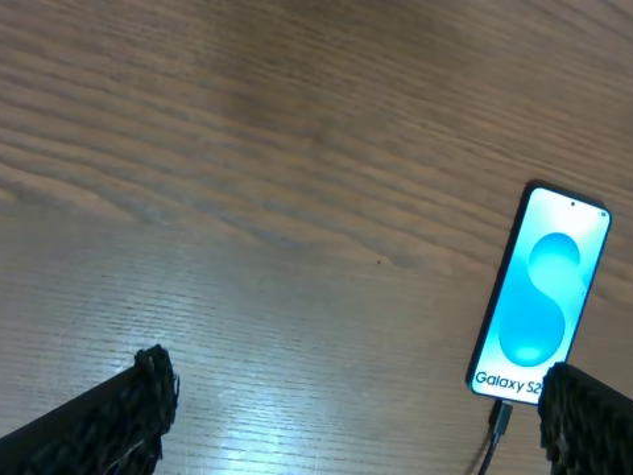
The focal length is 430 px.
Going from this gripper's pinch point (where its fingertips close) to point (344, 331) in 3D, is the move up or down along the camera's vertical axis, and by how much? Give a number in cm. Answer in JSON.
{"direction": "down", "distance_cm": 2.9}

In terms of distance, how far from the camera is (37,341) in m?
0.258

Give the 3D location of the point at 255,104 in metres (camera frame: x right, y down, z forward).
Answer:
(-0.036, -0.079, 0.261)

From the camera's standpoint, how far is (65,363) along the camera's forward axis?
0.262 metres

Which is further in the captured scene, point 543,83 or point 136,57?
point 543,83

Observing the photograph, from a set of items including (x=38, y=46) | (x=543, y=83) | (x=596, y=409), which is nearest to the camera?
(x=596, y=409)

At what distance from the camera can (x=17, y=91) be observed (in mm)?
242

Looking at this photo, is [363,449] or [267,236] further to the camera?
[363,449]

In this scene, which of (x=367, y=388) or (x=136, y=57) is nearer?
(x=136, y=57)

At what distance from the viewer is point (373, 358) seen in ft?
0.959

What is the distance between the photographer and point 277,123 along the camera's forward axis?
0.867 ft

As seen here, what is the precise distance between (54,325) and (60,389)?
39 millimetres

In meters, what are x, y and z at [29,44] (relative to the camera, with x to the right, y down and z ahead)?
(-0.151, -0.102, 0.240)

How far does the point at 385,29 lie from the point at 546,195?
159mm

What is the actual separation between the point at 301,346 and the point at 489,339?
0.444 ft

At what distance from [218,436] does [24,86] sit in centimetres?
23.1

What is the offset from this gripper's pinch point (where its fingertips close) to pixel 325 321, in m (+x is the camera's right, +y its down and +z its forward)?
(-0.002, 0.021, 0.189)

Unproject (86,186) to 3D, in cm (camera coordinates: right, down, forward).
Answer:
(-12.8, -2.8, 25.2)

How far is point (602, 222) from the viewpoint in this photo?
0.978 ft

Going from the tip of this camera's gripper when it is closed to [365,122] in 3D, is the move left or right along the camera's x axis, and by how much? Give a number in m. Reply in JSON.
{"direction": "right", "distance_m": 0.024}

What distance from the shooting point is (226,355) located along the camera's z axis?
276mm

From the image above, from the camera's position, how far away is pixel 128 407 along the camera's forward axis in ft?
0.283

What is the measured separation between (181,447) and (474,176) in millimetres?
262

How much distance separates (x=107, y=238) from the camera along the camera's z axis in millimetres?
257

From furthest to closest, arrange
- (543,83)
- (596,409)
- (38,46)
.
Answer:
(543,83) → (38,46) → (596,409)

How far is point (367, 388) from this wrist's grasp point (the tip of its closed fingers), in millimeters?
213

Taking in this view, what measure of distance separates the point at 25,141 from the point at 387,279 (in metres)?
0.223
